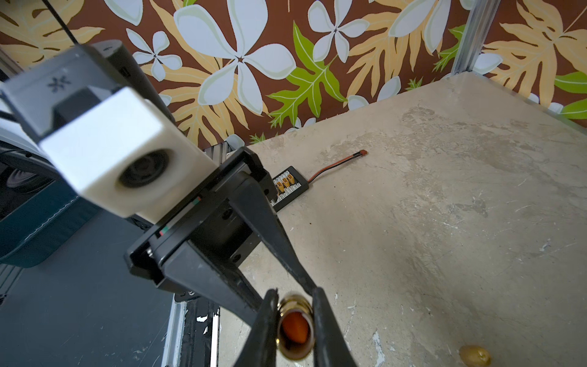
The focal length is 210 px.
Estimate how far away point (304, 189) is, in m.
0.440
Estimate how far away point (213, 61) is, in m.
0.469
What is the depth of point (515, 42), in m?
0.479
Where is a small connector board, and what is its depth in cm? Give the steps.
Position in the image: (290, 182)
Endpoints: (276, 176), (293, 199)
Size in pixels = √((293 − 276)² + (199 − 176)²) = 29 px
True size ≈ 6.5 cm
Depth = focal length × true size ÷ size in pixels = 210 × 6.5 ÷ 29 = 47.1 cm
